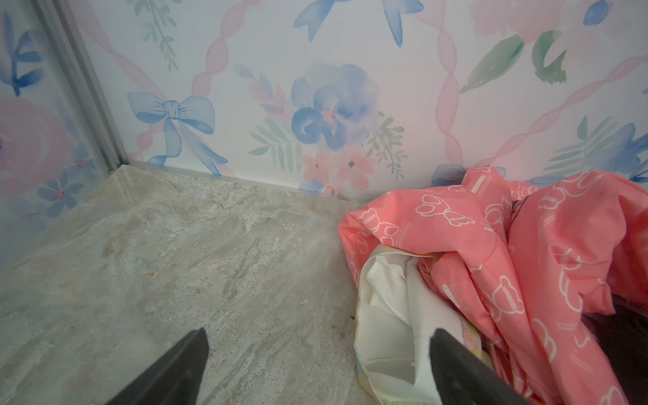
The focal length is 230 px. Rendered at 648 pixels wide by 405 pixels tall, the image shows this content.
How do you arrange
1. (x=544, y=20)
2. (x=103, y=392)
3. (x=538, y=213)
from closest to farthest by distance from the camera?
(x=103, y=392)
(x=538, y=213)
(x=544, y=20)

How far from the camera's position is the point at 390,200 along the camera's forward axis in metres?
0.34

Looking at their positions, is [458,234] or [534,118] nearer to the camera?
[458,234]

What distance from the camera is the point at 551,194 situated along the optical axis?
24.8cm

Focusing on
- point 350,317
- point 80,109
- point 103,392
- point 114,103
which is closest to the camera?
point 103,392

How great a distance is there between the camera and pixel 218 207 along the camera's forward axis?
1.260 ft

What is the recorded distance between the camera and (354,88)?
0.38 metres

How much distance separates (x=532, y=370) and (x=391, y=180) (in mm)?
330

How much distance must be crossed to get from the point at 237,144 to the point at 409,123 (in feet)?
1.04

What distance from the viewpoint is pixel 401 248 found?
0.29 meters

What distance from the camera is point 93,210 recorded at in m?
0.33

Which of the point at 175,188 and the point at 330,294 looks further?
the point at 175,188

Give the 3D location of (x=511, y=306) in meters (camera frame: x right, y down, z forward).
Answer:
(0.172, 0.090, 0.215)

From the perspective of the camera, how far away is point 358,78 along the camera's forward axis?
1.221 ft

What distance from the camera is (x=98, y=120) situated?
0.38 m

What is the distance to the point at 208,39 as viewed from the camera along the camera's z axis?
338 mm

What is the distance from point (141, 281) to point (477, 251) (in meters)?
0.38

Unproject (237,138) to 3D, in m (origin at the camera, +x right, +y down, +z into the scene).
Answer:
(-0.161, -0.110, 0.427)

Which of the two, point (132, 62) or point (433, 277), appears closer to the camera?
point (433, 277)

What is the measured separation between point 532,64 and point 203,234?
55.1cm

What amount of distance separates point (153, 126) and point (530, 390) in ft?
2.02

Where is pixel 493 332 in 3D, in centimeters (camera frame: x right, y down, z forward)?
(17.7, 12.7, 24.3)

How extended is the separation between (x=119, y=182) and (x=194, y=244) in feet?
0.62
